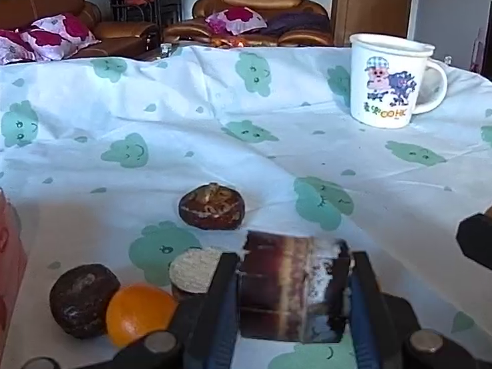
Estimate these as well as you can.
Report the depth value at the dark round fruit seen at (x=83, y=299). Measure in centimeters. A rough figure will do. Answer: 16 centimeters.
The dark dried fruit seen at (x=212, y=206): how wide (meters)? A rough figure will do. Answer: 0.03 meters.
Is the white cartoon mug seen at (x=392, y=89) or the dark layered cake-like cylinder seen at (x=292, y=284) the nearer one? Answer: The dark layered cake-like cylinder.
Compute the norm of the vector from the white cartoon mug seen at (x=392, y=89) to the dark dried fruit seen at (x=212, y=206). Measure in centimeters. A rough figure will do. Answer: 27 centimeters.
